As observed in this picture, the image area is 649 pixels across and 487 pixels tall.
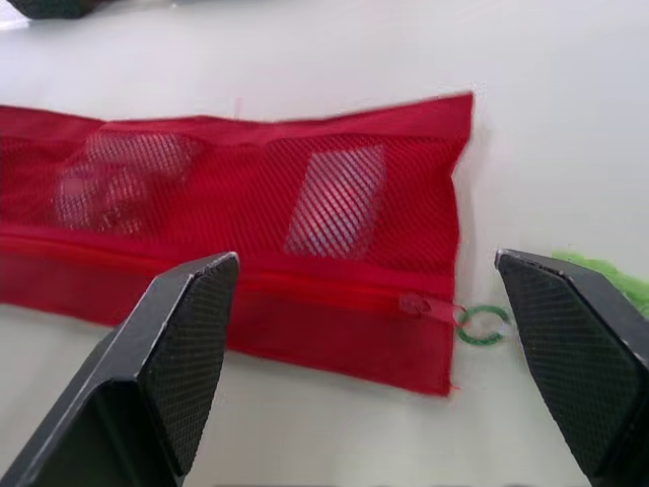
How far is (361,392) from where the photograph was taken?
6.28 inches

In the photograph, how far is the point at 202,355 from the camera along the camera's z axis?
0.246ft

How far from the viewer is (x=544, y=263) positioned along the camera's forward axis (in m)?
0.083

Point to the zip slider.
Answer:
(422,304)

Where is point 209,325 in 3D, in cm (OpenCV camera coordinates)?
(-2.3, 1.7, 8.0)

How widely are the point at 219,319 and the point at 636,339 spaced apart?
0.075m

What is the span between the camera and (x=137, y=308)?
6.7 cm

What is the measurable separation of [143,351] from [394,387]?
12.3cm

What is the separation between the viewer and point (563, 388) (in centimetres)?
7.5

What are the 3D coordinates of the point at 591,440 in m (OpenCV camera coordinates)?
(0.046, 0.034, 0.067)

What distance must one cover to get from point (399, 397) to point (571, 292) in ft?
0.337

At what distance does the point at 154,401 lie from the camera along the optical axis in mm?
59

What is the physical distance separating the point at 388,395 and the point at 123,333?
4.78 inches

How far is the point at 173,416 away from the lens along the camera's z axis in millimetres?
64

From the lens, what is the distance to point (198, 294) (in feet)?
0.243
